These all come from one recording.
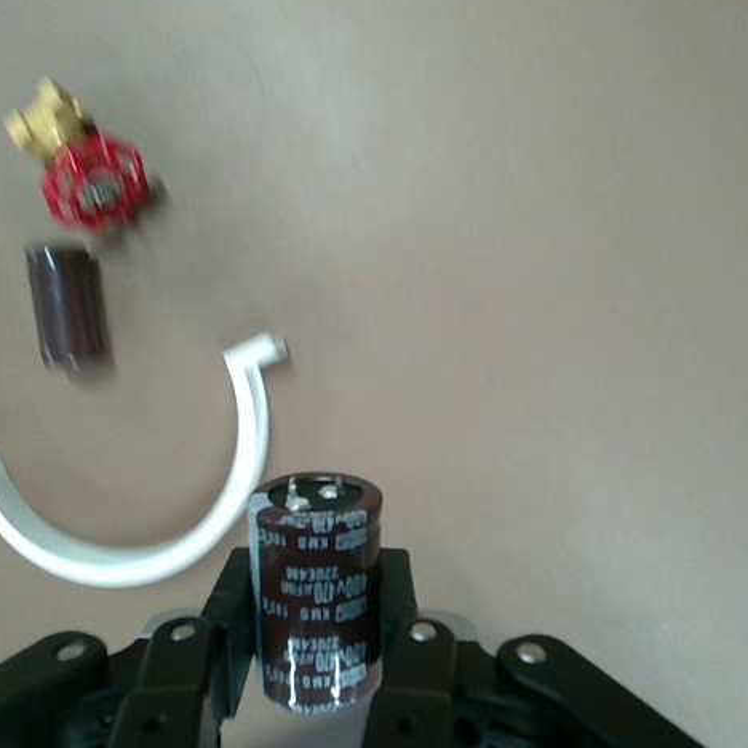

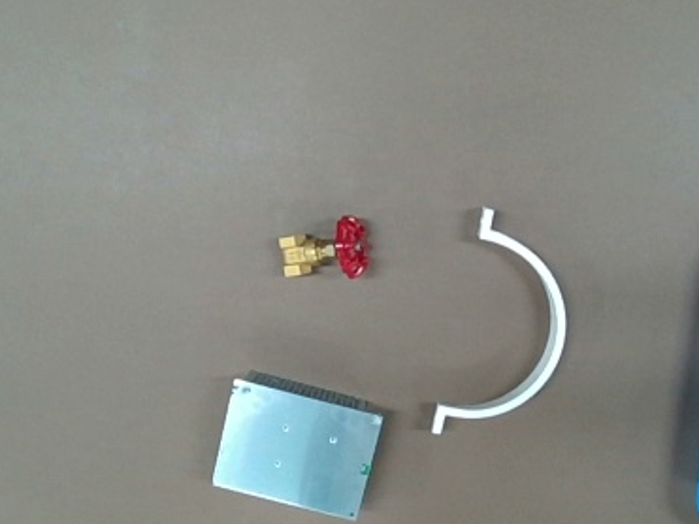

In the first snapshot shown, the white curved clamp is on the left.
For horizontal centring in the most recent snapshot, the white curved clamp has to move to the left.
